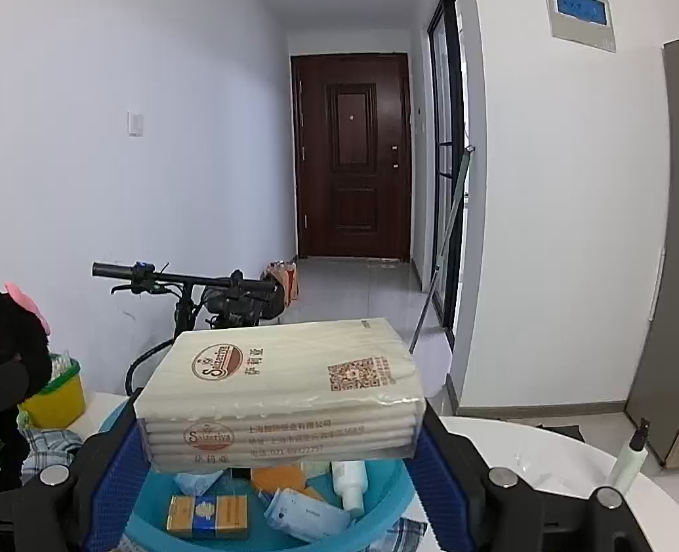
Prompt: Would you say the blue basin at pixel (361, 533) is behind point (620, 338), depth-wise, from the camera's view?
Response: No

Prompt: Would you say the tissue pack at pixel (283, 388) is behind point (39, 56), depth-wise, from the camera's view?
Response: No

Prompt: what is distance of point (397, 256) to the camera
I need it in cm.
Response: About 431cm

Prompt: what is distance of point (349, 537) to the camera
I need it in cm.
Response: About 27cm

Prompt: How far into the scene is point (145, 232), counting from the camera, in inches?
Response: About 55in

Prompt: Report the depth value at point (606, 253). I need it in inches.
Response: About 57in

